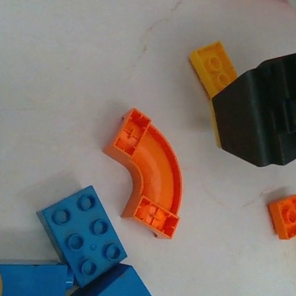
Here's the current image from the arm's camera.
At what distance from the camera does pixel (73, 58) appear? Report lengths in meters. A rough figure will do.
It's about 0.23 m away.
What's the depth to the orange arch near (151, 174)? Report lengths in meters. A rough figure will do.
Close to 0.22 m.
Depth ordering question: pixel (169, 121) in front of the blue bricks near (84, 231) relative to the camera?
no
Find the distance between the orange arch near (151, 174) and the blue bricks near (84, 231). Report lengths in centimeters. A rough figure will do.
roughly 6 cm
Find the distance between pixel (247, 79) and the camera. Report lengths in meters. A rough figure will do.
Approximately 0.19 m.
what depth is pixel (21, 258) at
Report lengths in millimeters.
Around 185 mm.
